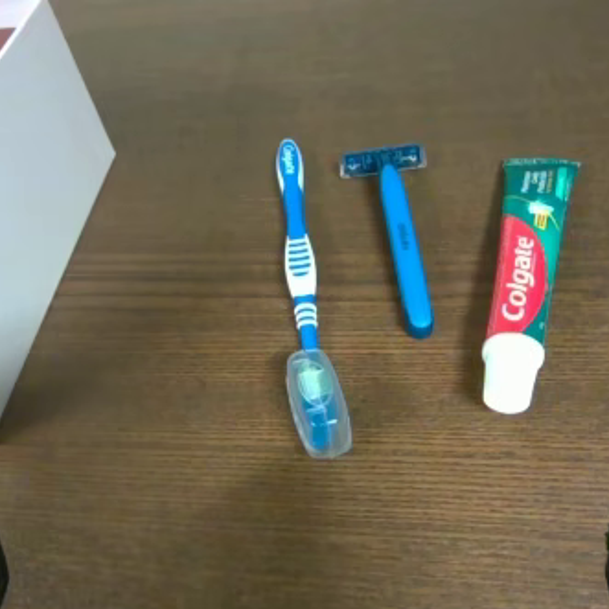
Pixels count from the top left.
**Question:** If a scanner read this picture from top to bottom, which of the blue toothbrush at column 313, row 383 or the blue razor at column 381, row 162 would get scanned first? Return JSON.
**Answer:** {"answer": "the blue razor"}

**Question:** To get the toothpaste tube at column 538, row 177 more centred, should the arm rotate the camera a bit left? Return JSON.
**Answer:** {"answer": "no"}

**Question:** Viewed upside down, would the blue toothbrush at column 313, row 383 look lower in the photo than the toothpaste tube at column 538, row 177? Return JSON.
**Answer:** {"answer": "no"}

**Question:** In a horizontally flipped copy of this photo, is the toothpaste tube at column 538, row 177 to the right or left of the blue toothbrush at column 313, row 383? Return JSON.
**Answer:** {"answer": "left"}

